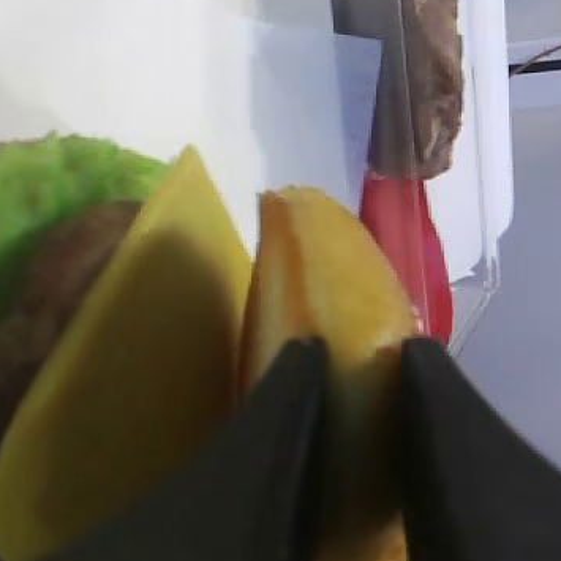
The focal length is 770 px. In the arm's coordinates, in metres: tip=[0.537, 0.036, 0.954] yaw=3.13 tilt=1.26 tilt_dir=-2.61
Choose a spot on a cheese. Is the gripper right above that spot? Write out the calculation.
Cheese: at (135, 387)
Spot straight below the gripper: (121, 418)
Offset right in the image ≈ 0.002 m
Offset up in the image ≈ 0.006 m
Image right, in the arm's axes = (cos(yaw), sin(yaw)) = (cos(3.13), sin(3.13)) = (-1.000, 0.012)
Image up, in the arm's axes = (-sin(yaw), cos(yaw)) = (-0.012, -1.000)
Move = offset right * image right + offset up * image up = 0.002 * (-1.000, 0.012) + 0.006 * (-0.012, -1.000) = (-0.002, -0.006) m
Target = tip + move = (0.537, 0.036) + (-0.002, -0.006) = (0.535, 0.030) m
Distance to move = sqrt((-0.002)^2 + (-0.006)^2) = 0.006 m
Lined up (within 0.02 m)? 0.006 < 0.02, so yes
